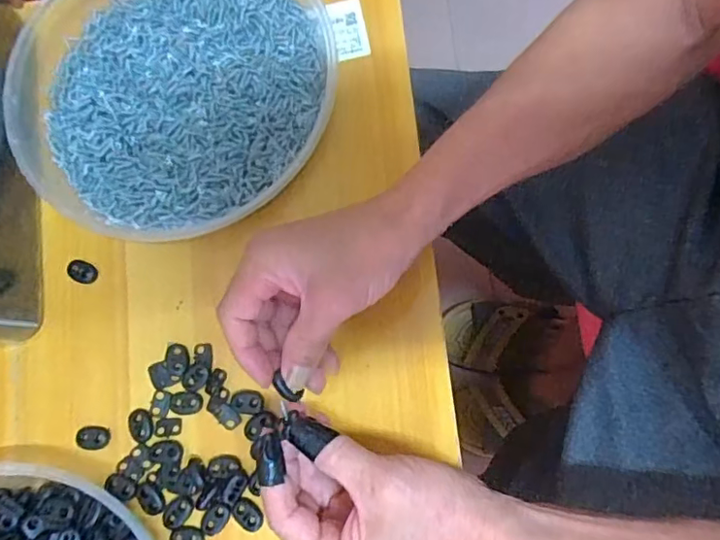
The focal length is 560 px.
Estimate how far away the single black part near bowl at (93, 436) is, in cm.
37.4
